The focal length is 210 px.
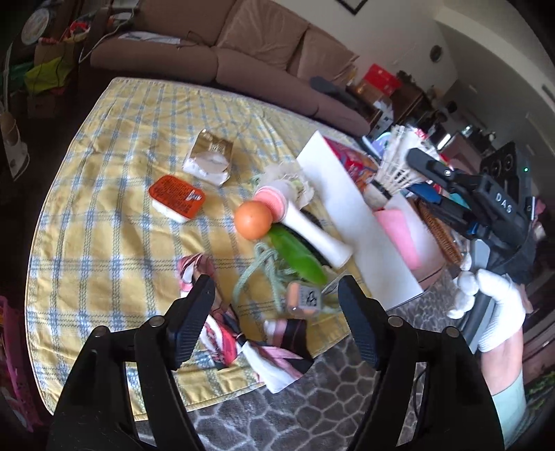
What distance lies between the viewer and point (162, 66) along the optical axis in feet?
1.995

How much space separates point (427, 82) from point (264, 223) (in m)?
3.639

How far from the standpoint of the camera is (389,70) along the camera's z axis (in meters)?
1.846

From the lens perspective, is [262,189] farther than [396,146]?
Yes

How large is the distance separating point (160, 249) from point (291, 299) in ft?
0.415

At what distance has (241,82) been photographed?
84.4 cm

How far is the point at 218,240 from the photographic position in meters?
0.204

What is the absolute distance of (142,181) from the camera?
0.628 ft

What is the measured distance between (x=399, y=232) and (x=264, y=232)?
0.301 meters

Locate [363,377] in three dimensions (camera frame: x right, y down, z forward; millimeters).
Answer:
(98, 172, 179)

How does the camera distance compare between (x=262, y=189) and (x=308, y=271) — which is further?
(x=262, y=189)

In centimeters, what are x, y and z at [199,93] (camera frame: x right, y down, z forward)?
(-16.8, -28.6, 38.6)

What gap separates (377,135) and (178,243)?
242.5cm

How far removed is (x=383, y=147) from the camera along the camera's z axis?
2.561 ft

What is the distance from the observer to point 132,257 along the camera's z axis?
0.146m

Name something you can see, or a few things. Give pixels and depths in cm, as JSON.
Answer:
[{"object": "yellow checked cloth", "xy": [104, 208], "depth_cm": 15.1}, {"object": "patterned scarf", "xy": [239, 342], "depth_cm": 14.1}, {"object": "sauce cup", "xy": [177, 198], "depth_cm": 18.7}, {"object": "orange ball", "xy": [253, 219], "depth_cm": 20.0}]

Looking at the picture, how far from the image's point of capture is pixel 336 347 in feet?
0.626

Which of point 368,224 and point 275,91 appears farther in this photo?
point 275,91
